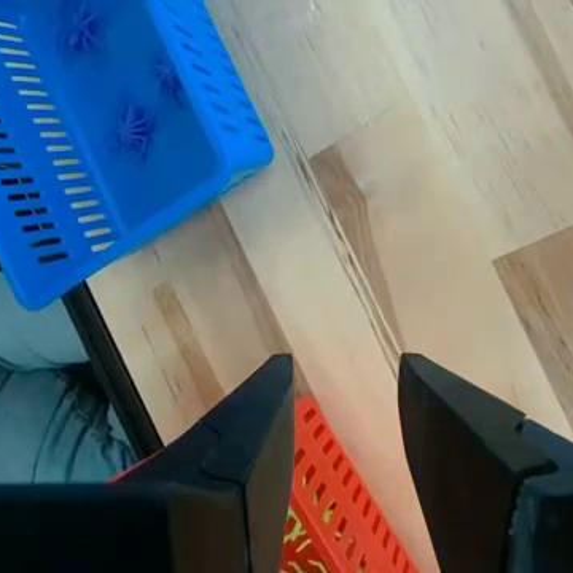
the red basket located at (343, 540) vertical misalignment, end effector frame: Down 9 centimetres
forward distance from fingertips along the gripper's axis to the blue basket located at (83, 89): 16 centimetres
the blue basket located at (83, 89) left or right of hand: Left
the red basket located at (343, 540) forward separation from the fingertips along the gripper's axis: 4 centimetres
